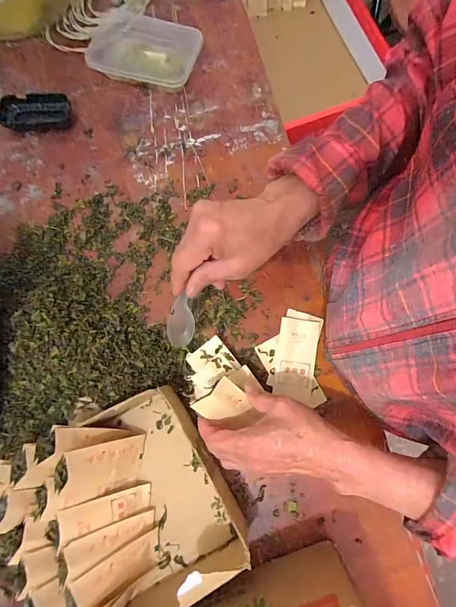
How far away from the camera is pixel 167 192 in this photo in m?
0.533

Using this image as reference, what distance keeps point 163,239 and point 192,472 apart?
32.8 cm

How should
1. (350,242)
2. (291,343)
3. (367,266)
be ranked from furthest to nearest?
(291,343) → (350,242) → (367,266)

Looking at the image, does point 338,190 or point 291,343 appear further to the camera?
point 291,343

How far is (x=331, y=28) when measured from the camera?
3.323ft

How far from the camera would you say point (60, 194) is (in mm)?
536

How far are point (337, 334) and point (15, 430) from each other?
0.428 metres

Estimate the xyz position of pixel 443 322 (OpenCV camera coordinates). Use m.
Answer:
(0.156, 0.014, 0.245)

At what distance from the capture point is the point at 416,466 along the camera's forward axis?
309 millimetres

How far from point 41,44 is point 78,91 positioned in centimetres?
10.8

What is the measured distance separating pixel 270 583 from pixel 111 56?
0.775 metres

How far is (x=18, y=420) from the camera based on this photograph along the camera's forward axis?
1.470 feet

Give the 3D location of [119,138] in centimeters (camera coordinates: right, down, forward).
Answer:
(-17.2, -26.3, 55.7)

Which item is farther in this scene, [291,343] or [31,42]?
[31,42]

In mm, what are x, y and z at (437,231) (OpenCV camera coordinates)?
(150, -52, 245)

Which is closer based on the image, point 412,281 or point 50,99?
point 412,281

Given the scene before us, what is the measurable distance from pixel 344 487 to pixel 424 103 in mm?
364

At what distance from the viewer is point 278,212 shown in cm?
31.9

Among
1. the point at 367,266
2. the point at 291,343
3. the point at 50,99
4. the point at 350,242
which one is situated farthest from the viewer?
the point at 50,99

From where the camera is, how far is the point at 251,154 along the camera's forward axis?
0.543 metres

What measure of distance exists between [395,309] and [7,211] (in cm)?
55.6

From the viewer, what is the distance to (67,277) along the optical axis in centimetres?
49.8

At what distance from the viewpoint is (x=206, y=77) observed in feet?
1.874
